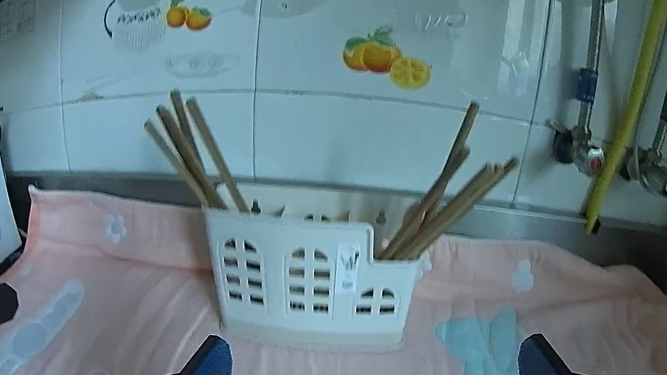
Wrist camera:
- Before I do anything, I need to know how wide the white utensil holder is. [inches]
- about 7.5 inches
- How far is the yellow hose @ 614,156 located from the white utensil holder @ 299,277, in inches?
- about 16.4 inches
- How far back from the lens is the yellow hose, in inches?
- about 15.5 inches
